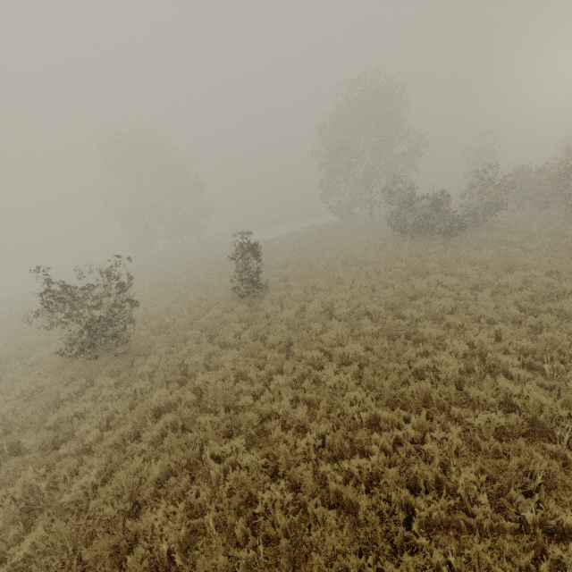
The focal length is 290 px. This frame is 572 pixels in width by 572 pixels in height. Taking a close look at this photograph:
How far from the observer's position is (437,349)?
25.5 feet

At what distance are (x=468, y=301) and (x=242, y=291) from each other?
370 inches

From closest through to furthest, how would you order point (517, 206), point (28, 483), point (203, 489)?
point (203, 489) < point (28, 483) < point (517, 206)

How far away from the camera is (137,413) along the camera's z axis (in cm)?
712

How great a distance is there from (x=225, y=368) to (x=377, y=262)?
11229mm

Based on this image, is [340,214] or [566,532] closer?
[566,532]

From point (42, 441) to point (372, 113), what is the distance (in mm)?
31303

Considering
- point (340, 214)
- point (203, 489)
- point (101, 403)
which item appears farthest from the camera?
point (340, 214)

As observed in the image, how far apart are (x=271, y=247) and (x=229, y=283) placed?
1151cm

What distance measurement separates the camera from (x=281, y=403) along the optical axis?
20.8 feet

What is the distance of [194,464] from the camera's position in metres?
5.89

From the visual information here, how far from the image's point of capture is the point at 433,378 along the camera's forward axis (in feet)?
21.7

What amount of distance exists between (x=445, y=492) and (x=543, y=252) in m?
13.7

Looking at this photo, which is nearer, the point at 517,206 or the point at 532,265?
the point at 532,265

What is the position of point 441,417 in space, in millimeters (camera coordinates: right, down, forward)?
(3018, 2566, 5566)

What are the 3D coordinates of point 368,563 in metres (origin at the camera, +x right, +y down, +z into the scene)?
(1.10, 3.71, 3.82)

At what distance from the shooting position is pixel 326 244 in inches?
958

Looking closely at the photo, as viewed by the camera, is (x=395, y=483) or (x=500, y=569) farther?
(x=395, y=483)

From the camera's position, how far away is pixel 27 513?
5.56m

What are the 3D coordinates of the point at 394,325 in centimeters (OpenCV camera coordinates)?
(328, 120, 863)

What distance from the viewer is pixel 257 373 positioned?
855cm
